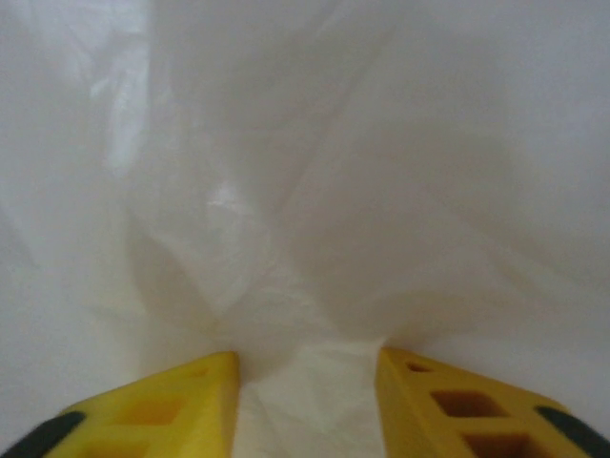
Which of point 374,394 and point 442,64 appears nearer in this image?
point 442,64

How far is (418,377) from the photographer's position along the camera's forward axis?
0.074 metres

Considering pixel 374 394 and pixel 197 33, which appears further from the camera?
pixel 374 394

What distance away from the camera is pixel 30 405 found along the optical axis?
0.103 meters

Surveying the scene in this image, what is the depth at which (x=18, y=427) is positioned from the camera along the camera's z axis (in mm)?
107

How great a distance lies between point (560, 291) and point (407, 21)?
0.223 feet

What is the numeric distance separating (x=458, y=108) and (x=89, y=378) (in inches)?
4.47

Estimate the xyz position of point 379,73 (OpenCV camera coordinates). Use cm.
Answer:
(1.6, -3.2, 7.5)

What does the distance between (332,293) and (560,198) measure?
53 millimetres

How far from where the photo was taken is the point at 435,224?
83 mm

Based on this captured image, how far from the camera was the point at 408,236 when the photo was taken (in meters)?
0.084

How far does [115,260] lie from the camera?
0.091 m

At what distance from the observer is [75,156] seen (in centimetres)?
8.5

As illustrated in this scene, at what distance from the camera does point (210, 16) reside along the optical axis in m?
0.074

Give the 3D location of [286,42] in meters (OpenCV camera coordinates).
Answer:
(-0.003, -0.038, 0.075)

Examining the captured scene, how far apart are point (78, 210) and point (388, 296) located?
76 millimetres

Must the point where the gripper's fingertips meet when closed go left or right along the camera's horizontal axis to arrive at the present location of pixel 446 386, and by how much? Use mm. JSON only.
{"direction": "right", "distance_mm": 26}

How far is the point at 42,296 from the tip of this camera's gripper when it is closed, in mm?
70

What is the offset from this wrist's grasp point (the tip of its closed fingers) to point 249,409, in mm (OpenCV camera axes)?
(-15, 12, 6)

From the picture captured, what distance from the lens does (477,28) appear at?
0.234 ft

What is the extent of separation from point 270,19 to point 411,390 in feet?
0.251

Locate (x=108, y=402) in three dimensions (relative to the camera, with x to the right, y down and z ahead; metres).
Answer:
(-0.034, 0.031, 0.066)

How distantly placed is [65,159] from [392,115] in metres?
0.074
